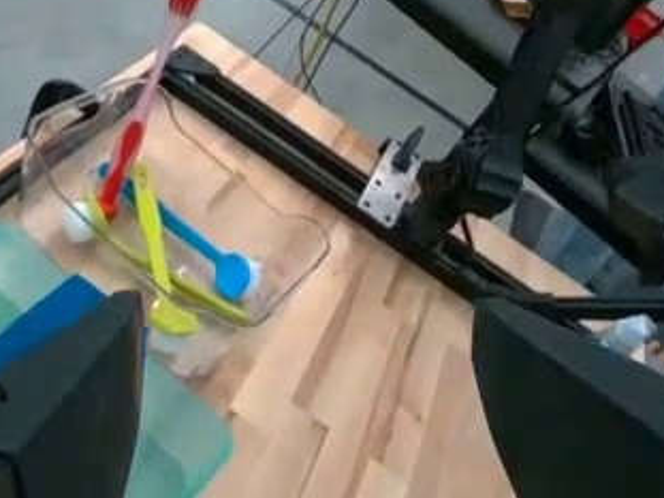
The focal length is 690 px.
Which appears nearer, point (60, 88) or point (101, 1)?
point (60, 88)

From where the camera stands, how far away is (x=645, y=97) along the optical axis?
4.465ft

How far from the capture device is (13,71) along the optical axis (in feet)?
6.224

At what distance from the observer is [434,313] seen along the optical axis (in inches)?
32.03

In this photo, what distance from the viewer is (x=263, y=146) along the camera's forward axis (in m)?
0.832

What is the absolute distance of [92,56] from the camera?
211.9 cm

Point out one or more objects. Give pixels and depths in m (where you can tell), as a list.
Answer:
- brushes (148, 214): 0.640 m
- blue sponge (22, 340)

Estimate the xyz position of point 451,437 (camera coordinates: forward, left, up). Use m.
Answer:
(0.708, -0.115, -0.183)

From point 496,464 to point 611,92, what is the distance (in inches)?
31.60

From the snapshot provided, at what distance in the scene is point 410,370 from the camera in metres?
0.736

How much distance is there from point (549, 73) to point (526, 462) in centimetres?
69.9

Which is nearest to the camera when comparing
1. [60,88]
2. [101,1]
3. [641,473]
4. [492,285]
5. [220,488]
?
[641,473]

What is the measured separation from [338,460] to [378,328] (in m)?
0.171

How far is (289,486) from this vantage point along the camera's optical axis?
1.902ft

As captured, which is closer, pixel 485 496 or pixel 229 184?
pixel 485 496

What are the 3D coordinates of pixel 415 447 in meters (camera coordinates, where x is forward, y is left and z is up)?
(0.676, -0.076, -0.186)

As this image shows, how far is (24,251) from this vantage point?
54.2 cm

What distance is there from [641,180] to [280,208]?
0.371m
